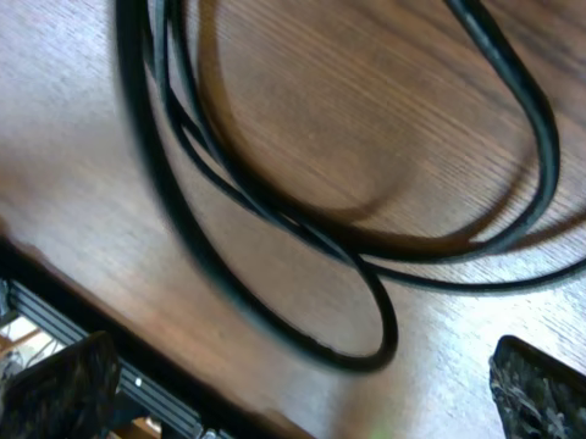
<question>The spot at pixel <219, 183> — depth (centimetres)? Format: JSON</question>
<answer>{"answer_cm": 20.8}</answer>
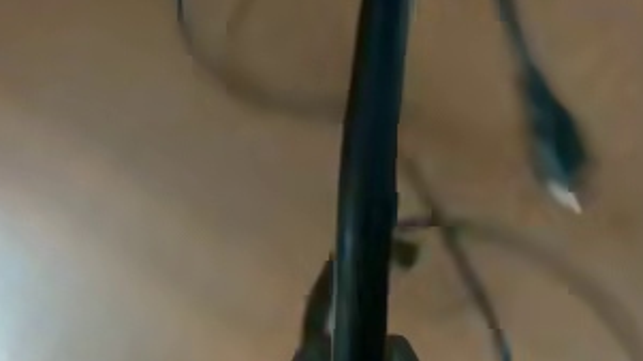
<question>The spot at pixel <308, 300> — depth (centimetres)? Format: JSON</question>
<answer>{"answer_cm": 46.9}</answer>
